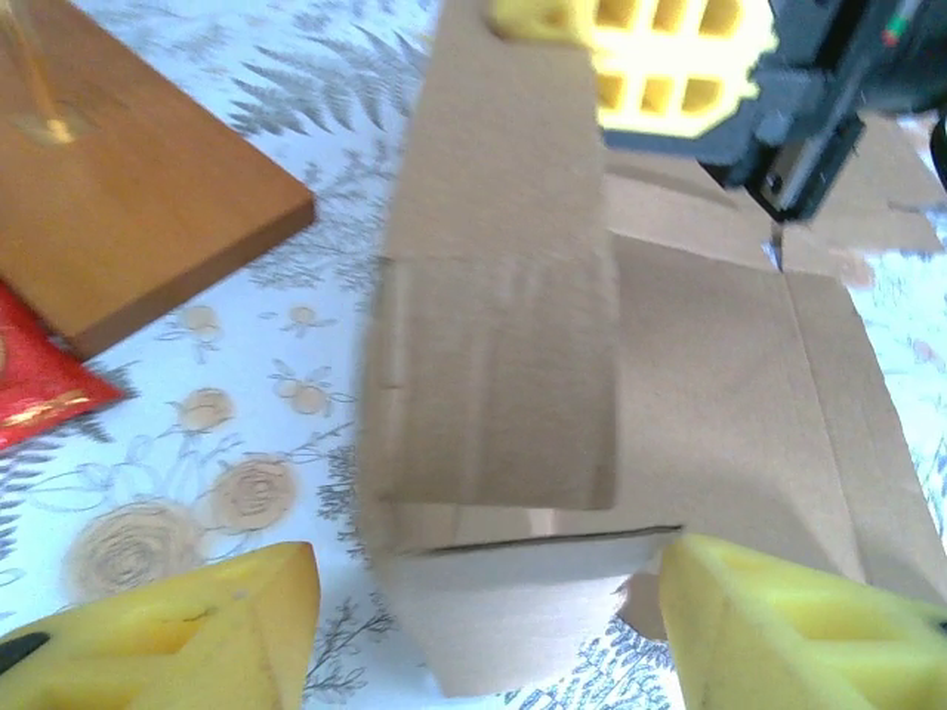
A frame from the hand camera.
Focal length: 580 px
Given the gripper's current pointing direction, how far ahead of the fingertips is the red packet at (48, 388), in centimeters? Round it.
Looks like 10 cm.
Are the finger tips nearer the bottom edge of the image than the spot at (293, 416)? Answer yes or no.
Yes.
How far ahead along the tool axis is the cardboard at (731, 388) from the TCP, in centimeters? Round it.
18 cm forward.
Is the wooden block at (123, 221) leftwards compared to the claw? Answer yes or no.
yes
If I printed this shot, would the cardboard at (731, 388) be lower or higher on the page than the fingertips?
In the shot, the cardboard at (731, 388) appears higher than the fingertips.
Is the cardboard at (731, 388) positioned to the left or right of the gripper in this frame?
Right!
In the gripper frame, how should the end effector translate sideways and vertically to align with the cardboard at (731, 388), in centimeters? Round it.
Move 12 cm right and 7 cm down.
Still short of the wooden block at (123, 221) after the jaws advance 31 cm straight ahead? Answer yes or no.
no
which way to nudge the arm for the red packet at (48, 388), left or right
Going by the photo, left.
